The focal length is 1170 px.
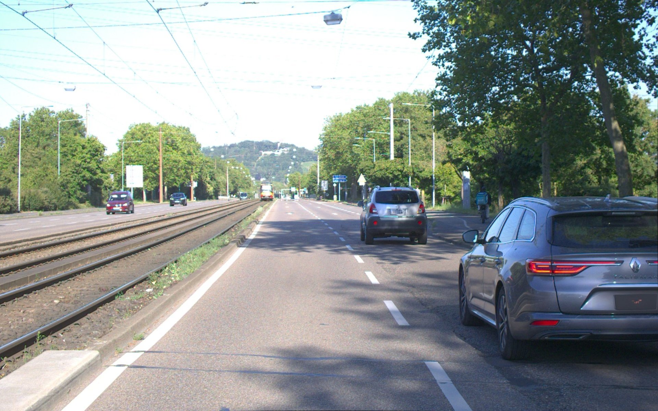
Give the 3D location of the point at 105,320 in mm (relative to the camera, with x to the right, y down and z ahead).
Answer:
(-2786, 1493, 14801)

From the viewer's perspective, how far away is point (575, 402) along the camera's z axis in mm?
8655

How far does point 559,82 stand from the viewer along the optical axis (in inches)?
1571

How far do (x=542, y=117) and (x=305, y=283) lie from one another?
24461 mm

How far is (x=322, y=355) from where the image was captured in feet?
36.6

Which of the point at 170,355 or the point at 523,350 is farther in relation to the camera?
the point at 170,355

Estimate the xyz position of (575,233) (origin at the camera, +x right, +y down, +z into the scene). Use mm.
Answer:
(1967, 253, 9274)

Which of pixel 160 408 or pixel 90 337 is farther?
pixel 90 337

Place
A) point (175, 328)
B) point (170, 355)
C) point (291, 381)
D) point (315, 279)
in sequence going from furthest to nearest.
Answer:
1. point (315, 279)
2. point (175, 328)
3. point (170, 355)
4. point (291, 381)

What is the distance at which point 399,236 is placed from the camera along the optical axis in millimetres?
33463

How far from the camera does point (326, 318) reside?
14609 mm

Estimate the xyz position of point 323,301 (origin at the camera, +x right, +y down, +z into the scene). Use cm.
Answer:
(-4, 142, 1678)

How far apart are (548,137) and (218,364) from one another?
118 ft

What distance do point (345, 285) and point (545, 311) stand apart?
425 inches

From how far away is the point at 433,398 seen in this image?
879 centimetres

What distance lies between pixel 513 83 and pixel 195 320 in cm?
2721

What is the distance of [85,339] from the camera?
518 inches

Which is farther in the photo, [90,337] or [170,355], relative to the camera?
[90,337]

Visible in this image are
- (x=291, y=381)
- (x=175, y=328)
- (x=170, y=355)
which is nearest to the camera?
(x=291, y=381)

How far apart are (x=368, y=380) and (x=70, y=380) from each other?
2.44m

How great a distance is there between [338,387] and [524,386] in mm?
1501

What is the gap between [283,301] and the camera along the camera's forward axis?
1668 cm

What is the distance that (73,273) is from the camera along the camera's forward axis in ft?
78.0
